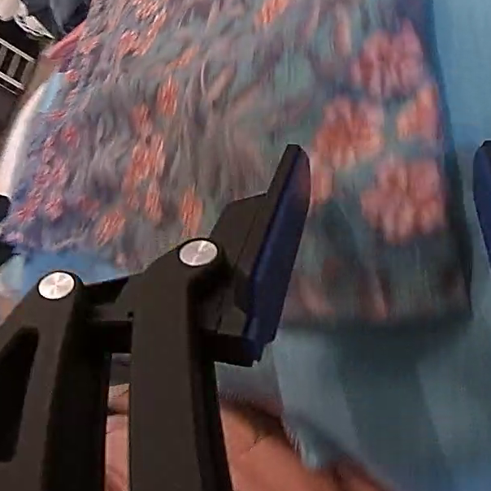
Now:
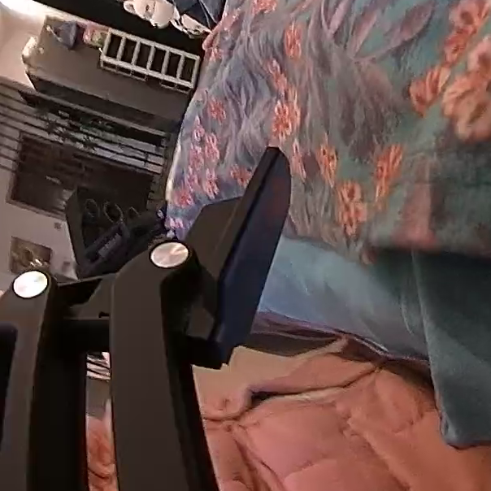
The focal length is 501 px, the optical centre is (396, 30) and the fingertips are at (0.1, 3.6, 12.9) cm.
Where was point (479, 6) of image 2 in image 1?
[352, 108]
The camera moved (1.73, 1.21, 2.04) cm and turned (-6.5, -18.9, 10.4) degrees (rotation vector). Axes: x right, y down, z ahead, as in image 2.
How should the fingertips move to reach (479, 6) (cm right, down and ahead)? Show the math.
In image 1: (352, 108)
Lens distortion: small
Corrected for the turn = (352, 108) rotated by (6.5, 18.9, -10.4) degrees = (529, 43)
Parallax in x = 529 - 479 = 50 px
Pixels from centre = 529 - 396 = 133 px
Depth = (focal length * move right - pixels from centre * move ahead) / parallax = (501 * 1.73 - 133 * 2.04) / 50 = (866.73 - 271.32) / 50 = 595.41 / 50 = 11.9 cm
Right of the camera = (x - centre x) * depth / focal length = (479 - 396) * 11.9 / 501 = 2.0 cm
Down from the camera = (y - centre y) * depth / focal length = (6 - 30) * 11.9 / 501 = -0.6 cm
From the fingertips = (right, down, depth) - fingertips = (2.0, -0.6, 11.9) - (0.1, 3.6, 12.9) = (1.9, -4.2, -1.0) cm
Would closing now pinch that exact spot? no
